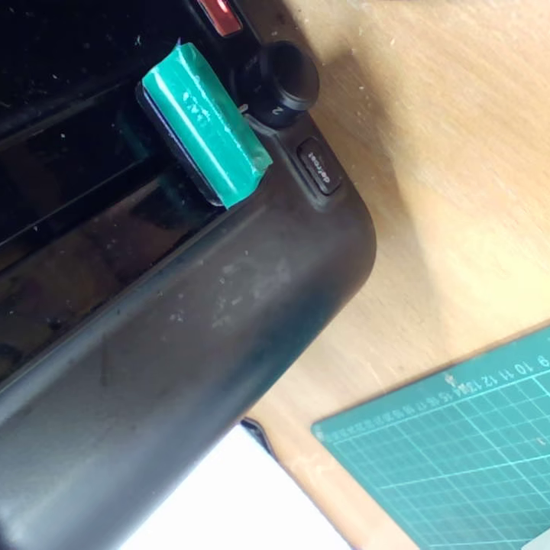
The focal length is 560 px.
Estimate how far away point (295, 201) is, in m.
0.251
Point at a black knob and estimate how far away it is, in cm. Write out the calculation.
Position in the image: (279, 75)
Edges: (252, 114), (306, 55)
Size in the image = √((306 − 252)² + (114 − 55)²) = 80 px
True size ≈ 3.6 cm
Distance = focal length × true size / size in the image = 560 × 3.6 / 80 = 25.2 cm
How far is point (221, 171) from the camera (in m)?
0.212
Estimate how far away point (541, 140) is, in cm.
24.2
